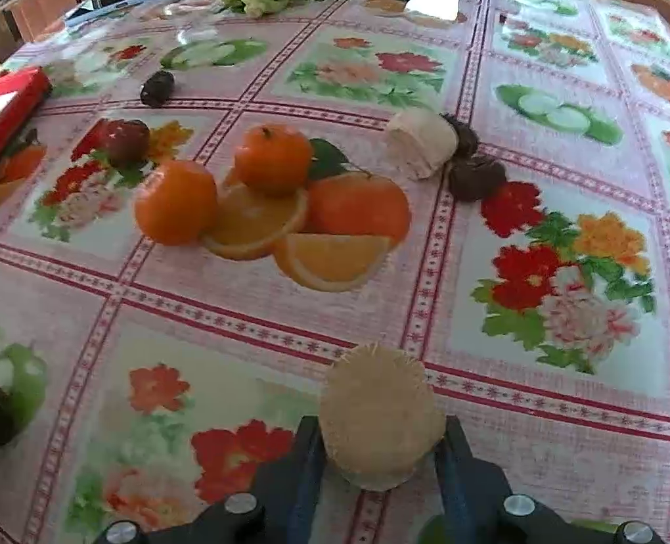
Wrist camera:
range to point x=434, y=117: 16.6 centimetres
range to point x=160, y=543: 6.5 centimetres
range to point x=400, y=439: 9.4 centimetres
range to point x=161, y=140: 20.5 centimetres
